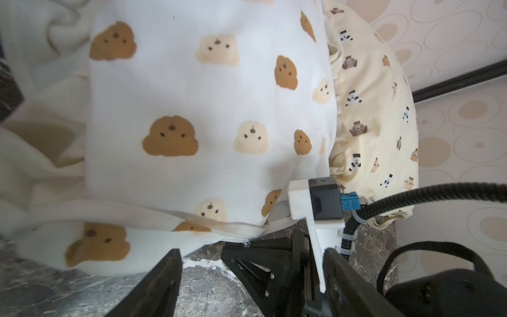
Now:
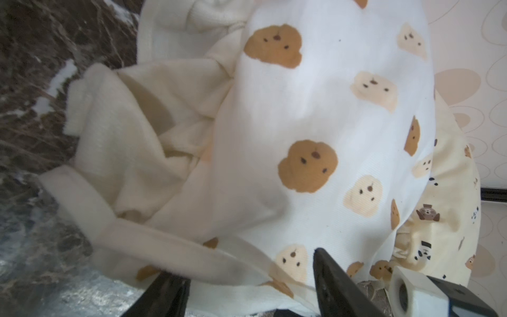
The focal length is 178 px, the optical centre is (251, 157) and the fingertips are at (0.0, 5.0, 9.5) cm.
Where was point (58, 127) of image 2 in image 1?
out of view
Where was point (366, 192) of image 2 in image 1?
[250, 135]
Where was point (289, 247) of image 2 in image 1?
[203, 203]
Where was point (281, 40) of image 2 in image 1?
[119, 36]
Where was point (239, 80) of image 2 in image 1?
[93, 84]
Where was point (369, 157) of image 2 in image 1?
[239, 105]
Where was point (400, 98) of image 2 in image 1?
[243, 49]
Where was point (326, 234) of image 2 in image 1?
[234, 180]
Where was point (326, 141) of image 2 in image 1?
[179, 113]
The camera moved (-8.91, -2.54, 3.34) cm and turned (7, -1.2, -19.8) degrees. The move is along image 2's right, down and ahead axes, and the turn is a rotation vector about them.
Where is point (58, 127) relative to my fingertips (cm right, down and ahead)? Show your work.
Match in image 1: out of view, so can't triangulate
Depth by eye ~ 11.3 cm
Right of the camera ~ -12.4 cm
Down from the camera ~ -1.8 cm
From the fingertips = (right, down, depth) - fingertips = (-12.4, -1.8, 11.3) - (0.0, 5.0, 9.5) = (-12.4, -6.8, 1.8) cm
Would closing now pinch that exact spot? no
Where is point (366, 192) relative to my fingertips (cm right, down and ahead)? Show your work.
Match in image 1: (250, 135)
Lens distortion: small
Corrected for the turn = (250, 135) rotated by (-7, 1.2, 19.8) degrees = (257, 158)
Disparity in x = 257 - 366 = -109 px
Pixels from centre = 257 - 251 = 6 px
Depth = (focal length * move right - pixels from centre * move ahead) / disparity = (178 * (-8.91) - 6 * 3.34) / (-109) = (-1585.98 - 20.04) / (-109) = -1606.02 / (-109) = 14.7 cm
Right of the camera ~ 9.5 cm
Down from the camera ~ 2.7 cm
From the fingertips = (right, down, depth) - fingertips = (9.5, 2.7, 14.7) - (0.0, 5.0, 9.5) = (9.5, -2.3, 5.2) cm
Would closing now pinch that exact spot? no
